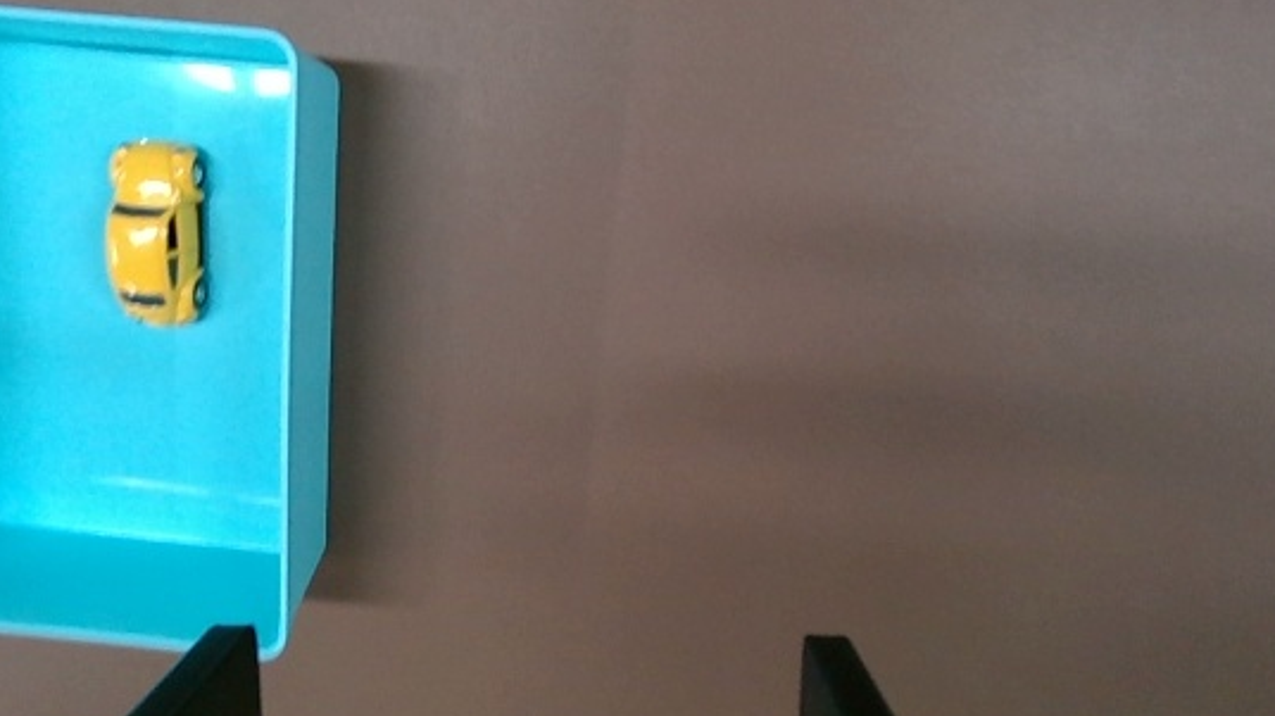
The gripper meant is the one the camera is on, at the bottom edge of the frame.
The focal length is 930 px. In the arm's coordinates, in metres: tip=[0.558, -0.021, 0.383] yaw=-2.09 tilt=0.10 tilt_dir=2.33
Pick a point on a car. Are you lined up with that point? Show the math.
Car: pixel (158, 269)
Where the gripper would land: (591, 323)
Gap right in the image ≈ -0.239 m
Gap up in the image ≈ 0.040 m
Image right, in the arm's axes = (cos(yaw), sin(yaw)) = (cos(-2.09), sin(-2.09)) = (-0.496, -0.868)
Image up, in the arm's axes = (-sin(yaw), cos(yaw)) = (0.868, -0.496)
Move = gap right × image right + gap up × image up = -0.239 × (-0.496, -0.868) + 0.040 × (0.868, -0.496) = (0.153, 0.188) m
New position = tip + move = (0.558, -0.021) + (0.153, 0.188) = (0.711, 0.167) m
Length of the move = √(0.153² + 0.188²) = 0.242 m
Lined up (within 0.02 m)? 0.242 ≥ 0.02, so no
